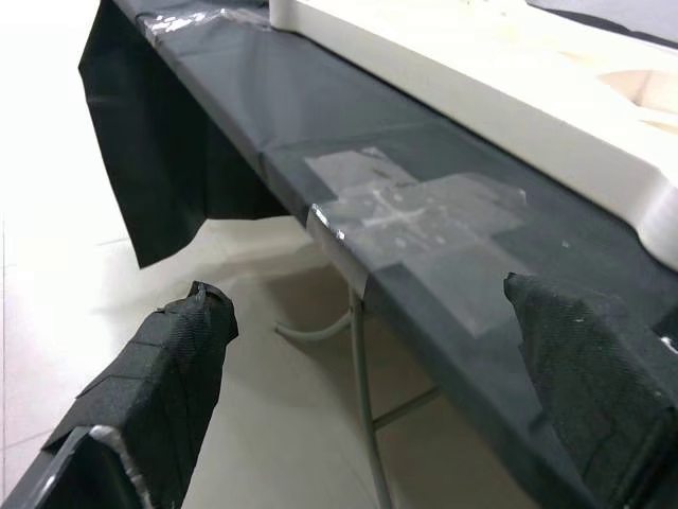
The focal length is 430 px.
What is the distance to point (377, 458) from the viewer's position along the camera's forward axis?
0.75 m

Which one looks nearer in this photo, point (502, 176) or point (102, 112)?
point (502, 176)

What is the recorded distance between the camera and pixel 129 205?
81.0cm

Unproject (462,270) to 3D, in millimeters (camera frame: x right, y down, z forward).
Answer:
(55, 7, 200)

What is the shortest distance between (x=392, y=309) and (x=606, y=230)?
0.471 feet

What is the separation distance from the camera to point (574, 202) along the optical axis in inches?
10.40

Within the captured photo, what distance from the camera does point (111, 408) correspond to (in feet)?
0.20

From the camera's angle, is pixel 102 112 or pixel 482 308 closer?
pixel 482 308

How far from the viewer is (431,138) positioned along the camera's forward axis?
317 millimetres

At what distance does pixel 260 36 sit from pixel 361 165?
0.982 ft

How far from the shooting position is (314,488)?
76.1cm

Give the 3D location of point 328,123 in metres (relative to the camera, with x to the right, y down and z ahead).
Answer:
(-0.011, -0.098, 0.318)

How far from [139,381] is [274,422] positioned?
84.1 centimetres

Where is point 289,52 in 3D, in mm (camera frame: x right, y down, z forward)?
(-56, -211, 444)

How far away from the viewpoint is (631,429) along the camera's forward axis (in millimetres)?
63

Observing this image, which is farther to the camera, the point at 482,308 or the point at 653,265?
the point at 653,265

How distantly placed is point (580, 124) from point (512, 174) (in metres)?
0.05

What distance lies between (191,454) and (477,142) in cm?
29.5

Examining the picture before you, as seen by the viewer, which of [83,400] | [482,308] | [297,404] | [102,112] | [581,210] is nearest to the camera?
[83,400]

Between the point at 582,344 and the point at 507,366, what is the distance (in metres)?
0.09

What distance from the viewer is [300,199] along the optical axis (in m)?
0.24

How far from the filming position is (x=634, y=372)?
0.206 feet

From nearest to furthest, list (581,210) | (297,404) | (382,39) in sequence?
1. (581,210)
2. (382,39)
3. (297,404)
